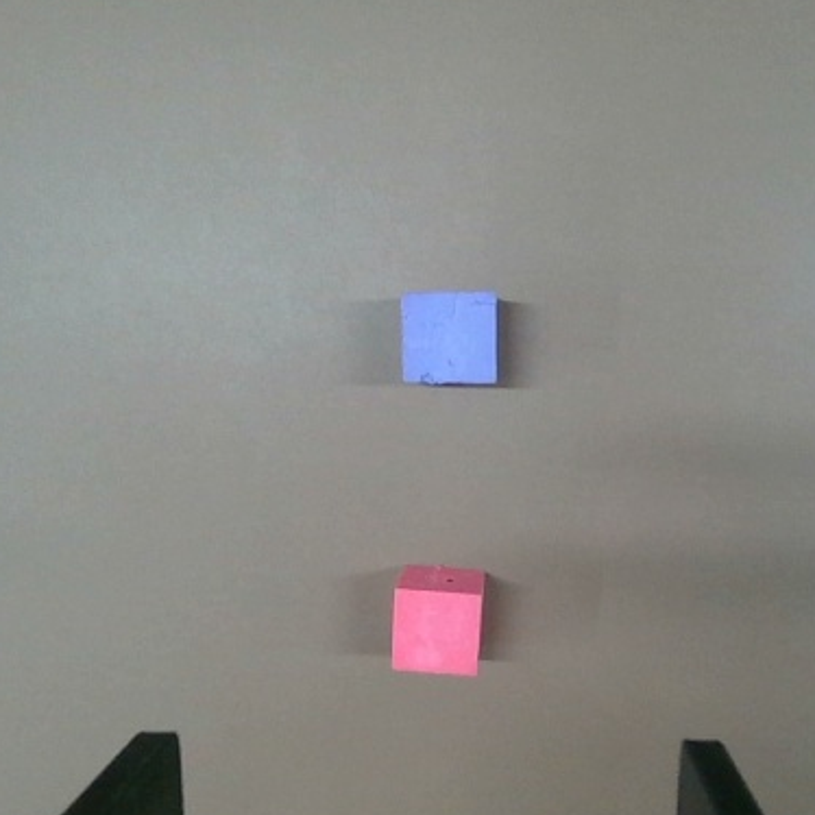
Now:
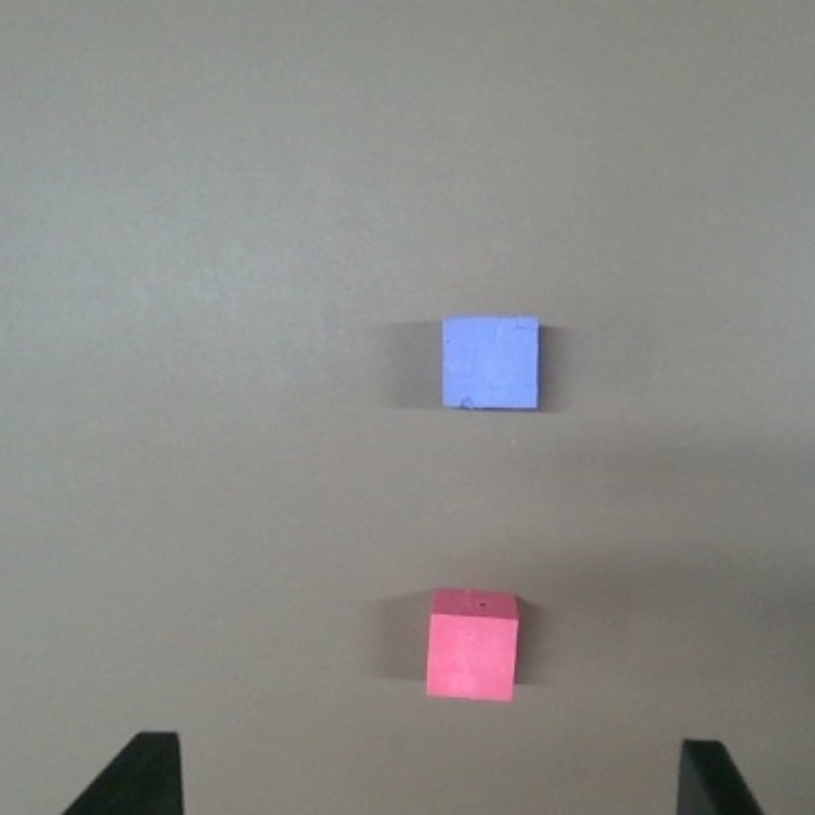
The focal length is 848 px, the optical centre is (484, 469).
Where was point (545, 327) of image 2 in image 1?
[505, 303]
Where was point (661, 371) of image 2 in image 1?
[627, 346]
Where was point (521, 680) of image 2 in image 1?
[488, 656]
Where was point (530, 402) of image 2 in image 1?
[489, 377]
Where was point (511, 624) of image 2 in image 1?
[474, 599]
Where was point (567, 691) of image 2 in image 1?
[537, 668]
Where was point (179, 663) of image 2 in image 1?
[156, 638]
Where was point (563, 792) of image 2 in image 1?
[534, 769]
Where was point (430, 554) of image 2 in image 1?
[398, 531]
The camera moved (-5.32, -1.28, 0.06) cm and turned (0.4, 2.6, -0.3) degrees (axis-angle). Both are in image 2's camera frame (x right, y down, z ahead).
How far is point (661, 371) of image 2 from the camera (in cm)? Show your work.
Same point in image 1: (627, 346)
Lens distortion: small
With the camera's turn undone = (627, 346) rotated by (-0.4, -2.6, 0.3) degrees = (588, 353)
Disparity in x = 588 - 661 = -73 px
Pixels from centre = 588 - 484 = 104 px
Depth = (focal length * move right - pixels from centre * move ahead) / disparity = (848 * (-5.32) - 104 * 0.06) / (-73) = (-4511.36 - 6.24) / (-73) = -4517.6 / (-73) = 61.9 cm
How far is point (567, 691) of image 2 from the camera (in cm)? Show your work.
Same point in image 1: (537, 668)
Lens distortion: small
With the camera's turn undone = (537, 668) rotated by (-0.4, -2.6, 0.3) degrees = (497, 674)
Disparity in x = 497 - 567 = -70 px
Pixels from centre = 497 - 484 = 13 px
Depth = (focal length * move right - pixels from centre * move ahead) / disparity = (848 * (-5.32) - 13 * 0.06) / (-70) = (-4511.36 - 0.78) / (-70) = -4512.14 / (-70) = 64.5 cm
